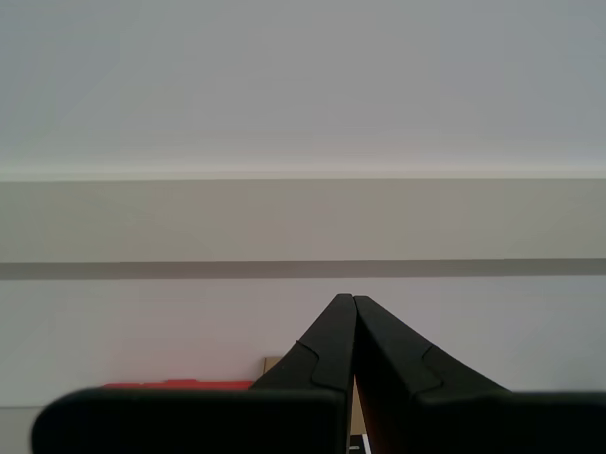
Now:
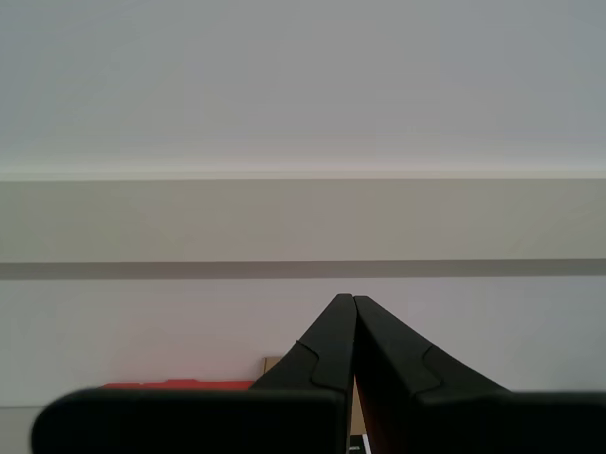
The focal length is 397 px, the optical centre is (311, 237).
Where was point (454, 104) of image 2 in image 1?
[454, 114]
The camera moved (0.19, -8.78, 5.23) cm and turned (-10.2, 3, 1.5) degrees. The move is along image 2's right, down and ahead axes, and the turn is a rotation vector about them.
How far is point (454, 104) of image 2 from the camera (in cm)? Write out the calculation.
In image 1: (454, 114)
Lens distortion: small
Corrected for the turn = (454, 114) rotated by (10.2, -3, -1.5) degrees = (436, 30)
Disparity in y = 30 − 104 = -74 px
Pixels from centre = 30 − 237 = -207 px
Depth = (focal length × move down − pixels from centre × move ahead) / disparity = (397 × (-8.78) − (-207) × 5.23) / (-74) = (-3485.66 − (-1082.61)) / (-74) = -2403.05 / (-74) = 32.5 cm
